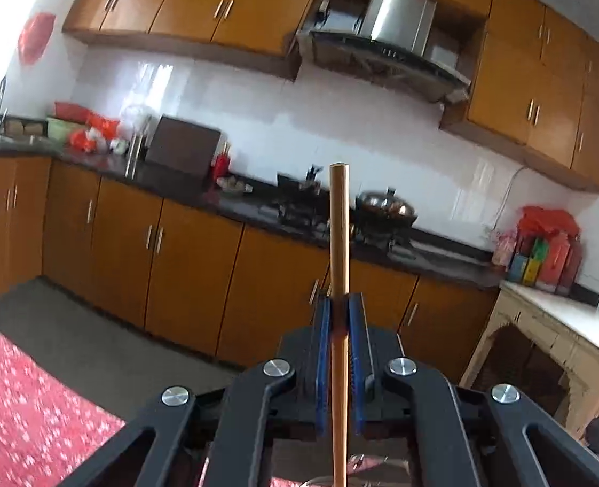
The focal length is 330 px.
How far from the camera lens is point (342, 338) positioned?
0.117 metres

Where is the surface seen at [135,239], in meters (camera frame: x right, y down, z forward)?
(-0.739, -0.008, 1.355)

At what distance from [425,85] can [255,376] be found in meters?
1.698

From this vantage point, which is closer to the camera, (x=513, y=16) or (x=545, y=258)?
(x=513, y=16)

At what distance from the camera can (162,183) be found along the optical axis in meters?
1.405

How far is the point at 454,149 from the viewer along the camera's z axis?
5.628ft

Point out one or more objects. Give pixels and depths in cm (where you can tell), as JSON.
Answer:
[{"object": "kitchen counter", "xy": [171, 188], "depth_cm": 135.4}, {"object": "wooden chopstick", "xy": [339, 247]}]

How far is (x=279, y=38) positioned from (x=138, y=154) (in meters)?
1.061

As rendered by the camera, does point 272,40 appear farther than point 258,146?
No

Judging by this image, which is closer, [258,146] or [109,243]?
[109,243]

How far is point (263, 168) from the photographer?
71.63 inches

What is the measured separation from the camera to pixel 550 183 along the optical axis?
1.697 m

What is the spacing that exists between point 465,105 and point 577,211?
3.796ft

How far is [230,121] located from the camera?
1.785 m

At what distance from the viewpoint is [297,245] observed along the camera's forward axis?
1.307 metres

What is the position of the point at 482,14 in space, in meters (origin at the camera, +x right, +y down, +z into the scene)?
(0.919, -1.191, 1.207)

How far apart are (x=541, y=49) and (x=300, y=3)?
1.336 m

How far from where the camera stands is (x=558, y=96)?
4.114 feet
